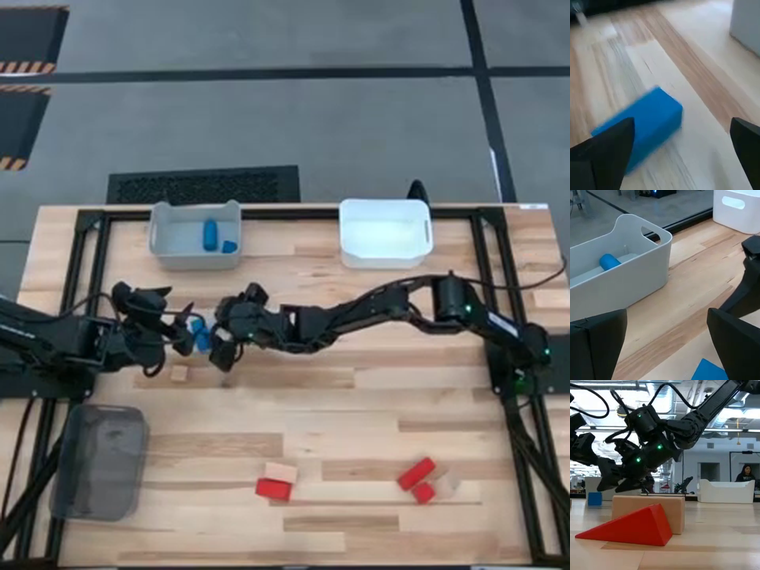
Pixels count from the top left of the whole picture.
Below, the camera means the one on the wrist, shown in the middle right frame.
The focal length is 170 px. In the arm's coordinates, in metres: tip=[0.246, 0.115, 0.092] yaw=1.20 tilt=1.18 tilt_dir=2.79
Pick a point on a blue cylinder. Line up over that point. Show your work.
Blue cylinder: at (608, 261)
Spot straight below the gripper: (664, 379)
Error right in the picture ≈ -0.091 m
Error up in the picture ≈ 0.195 m
Picture right, in the arm's axes = (cos(yaw), sin(yaw)) = (cos(1.20), sin(1.20)) = (0.362, 0.932)
Picture up, in the arm's axes = (-sin(yaw), cos(yaw)) = (-0.932, 0.362)
Move = error right · picture right + error up · picture up = -0.091 · (0.362, 0.932) + 0.195 · (-0.932, 0.362) = (-0.215, -0.014) m
Target = tip + move = (0.246, 0.115) + (-0.215, -0.014) = (0.031, 0.101) m
Length of the move = √((-0.215)² + (-0.014)²) = 0.215 m
Lined up before moving (within 0.02 m)? 0.215 ≥ 0.02, so no
